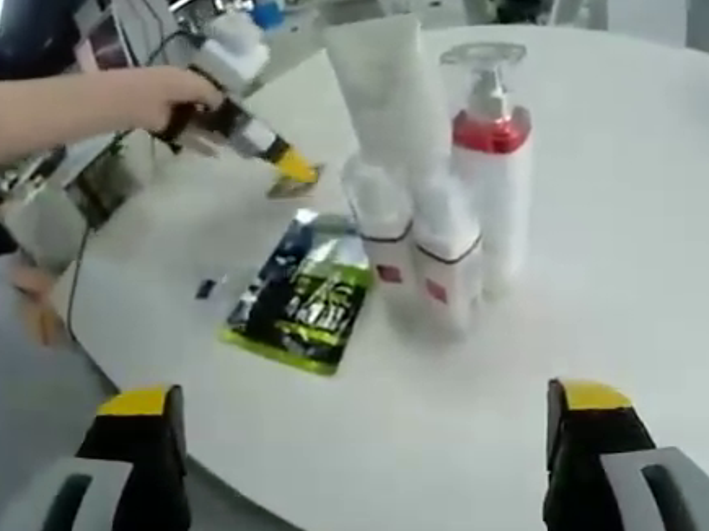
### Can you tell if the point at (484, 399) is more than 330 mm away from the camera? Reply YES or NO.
NO

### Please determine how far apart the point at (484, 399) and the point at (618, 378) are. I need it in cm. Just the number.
9.2

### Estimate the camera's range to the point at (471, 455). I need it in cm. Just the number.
17.1

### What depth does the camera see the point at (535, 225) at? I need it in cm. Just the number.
26.9

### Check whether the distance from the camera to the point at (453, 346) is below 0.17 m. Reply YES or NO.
NO

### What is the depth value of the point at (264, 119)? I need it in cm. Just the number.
63.9

